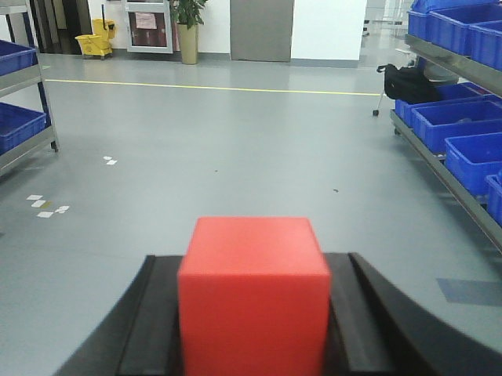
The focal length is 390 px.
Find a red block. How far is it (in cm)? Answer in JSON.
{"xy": [253, 274], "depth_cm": 8.3}
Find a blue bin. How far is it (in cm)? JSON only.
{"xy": [476, 168], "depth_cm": 167.4}
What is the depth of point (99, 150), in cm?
259.3
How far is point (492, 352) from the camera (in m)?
0.07
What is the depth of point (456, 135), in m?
2.08
